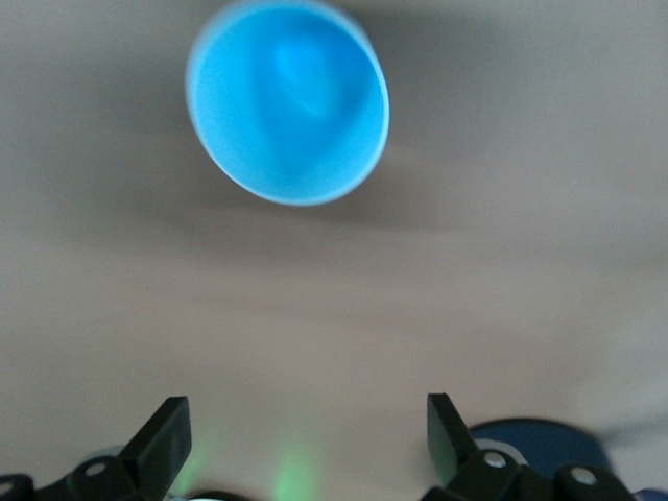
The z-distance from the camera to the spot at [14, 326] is 40 centimetres.
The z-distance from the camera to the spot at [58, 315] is 38 centimetres.
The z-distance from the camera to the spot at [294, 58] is 21 centimetres.
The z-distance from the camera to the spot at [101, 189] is 29 centimetres.
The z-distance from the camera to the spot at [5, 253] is 34 centimetres.
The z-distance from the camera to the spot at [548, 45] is 20 centimetres.
